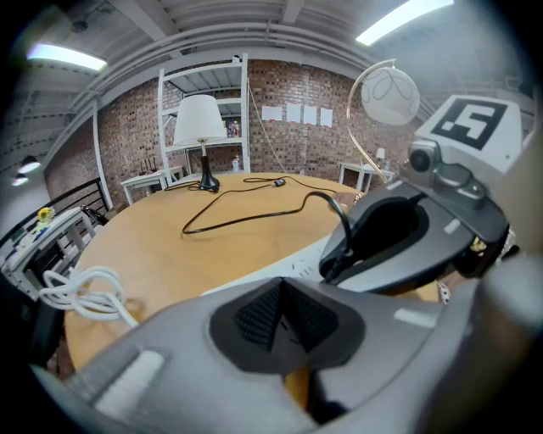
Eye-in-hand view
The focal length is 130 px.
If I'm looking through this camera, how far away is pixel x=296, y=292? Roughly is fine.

9cm

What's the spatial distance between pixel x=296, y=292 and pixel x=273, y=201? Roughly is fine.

29cm

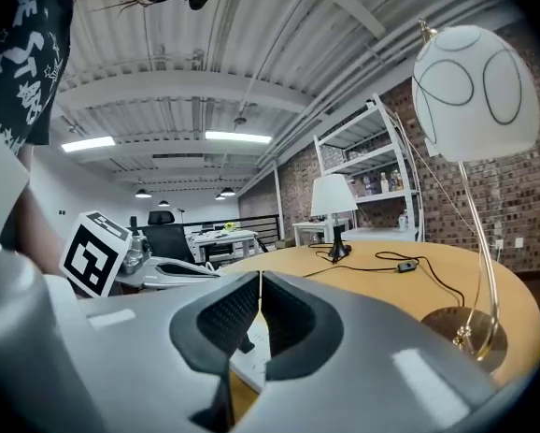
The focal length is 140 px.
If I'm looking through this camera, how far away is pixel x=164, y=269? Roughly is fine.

17cm

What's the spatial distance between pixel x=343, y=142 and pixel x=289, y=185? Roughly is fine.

177cm

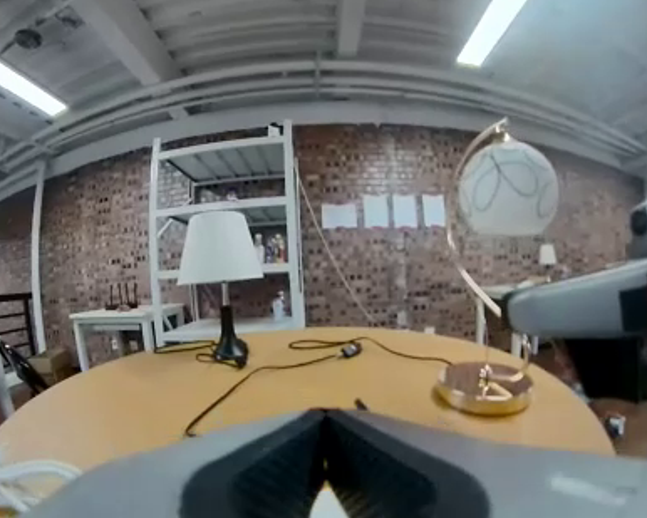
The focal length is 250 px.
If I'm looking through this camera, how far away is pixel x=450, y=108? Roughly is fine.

214cm

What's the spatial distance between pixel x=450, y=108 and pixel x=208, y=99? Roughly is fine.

217cm

